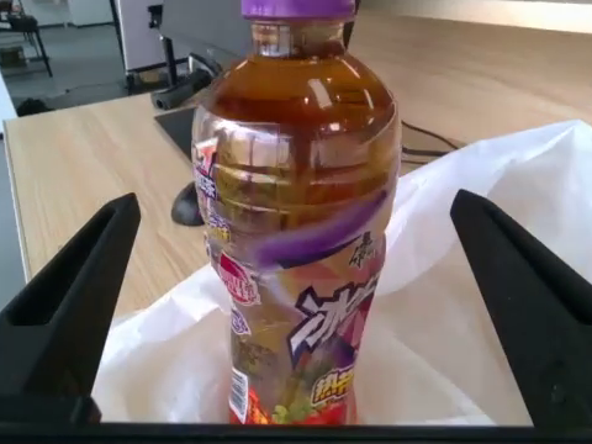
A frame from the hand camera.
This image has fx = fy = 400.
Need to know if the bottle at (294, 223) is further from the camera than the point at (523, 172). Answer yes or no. no
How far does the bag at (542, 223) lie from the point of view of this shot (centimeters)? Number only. 22.1
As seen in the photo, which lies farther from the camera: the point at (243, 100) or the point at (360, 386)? point at (360, 386)
